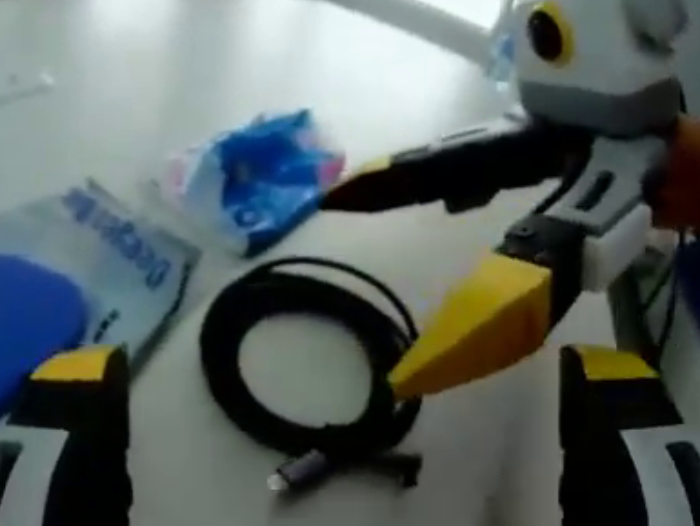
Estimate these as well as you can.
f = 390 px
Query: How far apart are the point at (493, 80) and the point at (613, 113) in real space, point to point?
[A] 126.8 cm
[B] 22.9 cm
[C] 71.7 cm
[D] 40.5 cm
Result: A
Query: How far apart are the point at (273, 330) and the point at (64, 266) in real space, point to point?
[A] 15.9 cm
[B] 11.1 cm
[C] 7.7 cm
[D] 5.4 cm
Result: B
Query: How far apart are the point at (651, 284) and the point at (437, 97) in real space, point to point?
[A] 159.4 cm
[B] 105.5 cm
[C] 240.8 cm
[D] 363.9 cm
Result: A
